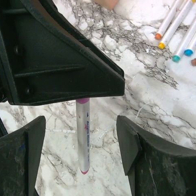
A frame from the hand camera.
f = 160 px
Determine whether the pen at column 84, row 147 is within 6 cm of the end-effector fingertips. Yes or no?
yes

